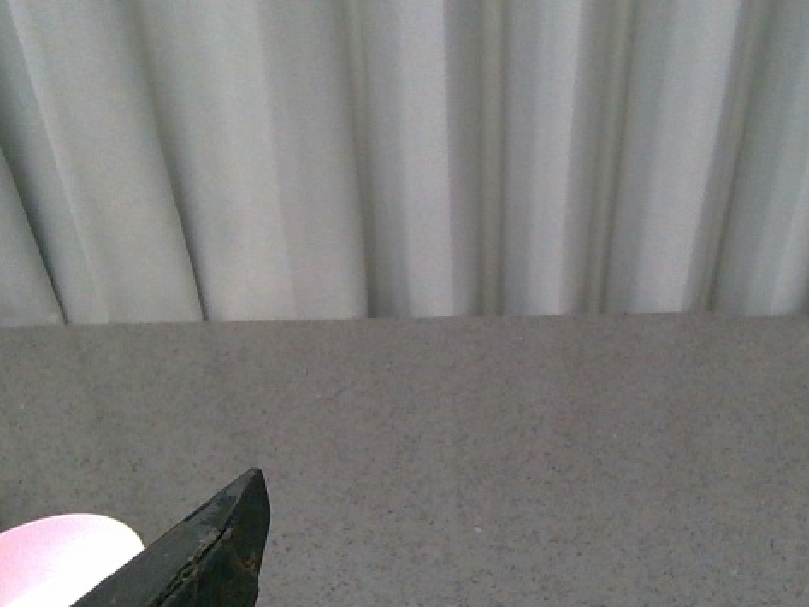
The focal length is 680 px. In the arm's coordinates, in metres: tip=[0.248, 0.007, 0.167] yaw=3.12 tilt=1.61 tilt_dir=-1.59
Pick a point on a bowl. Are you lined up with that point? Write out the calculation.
Bowl: at (26, 573)
Going straight down, the gripper lands: below the image
Gap right in the image ≈ -0.289 m
Gap up in the image ≈ 0.216 m
Image right, in the arm's axes = (cos(yaw), sin(yaw)) = (cos(3.12), sin(3.12)) = (-1.000, 0.022)
Image up, in the arm's axes = (-sin(yaw), cos(yaw)) = (-0.022, -1.000)
Move = gap right × image right + gap up × image up = -0.289 × (-1.000, 0.022) + 0.216 × (-0.022, -1.000) = (0.284, -0.222) m
Target = tip + move = (0.248, 0.007) + (0.284, -0.222) = (0.532, -0.215) m
Length of the move = √(0.284² + (-0.222)²) = 0.360 m
Lined up (within 0.02 m)? 0.360 ≥ 0.02, so no
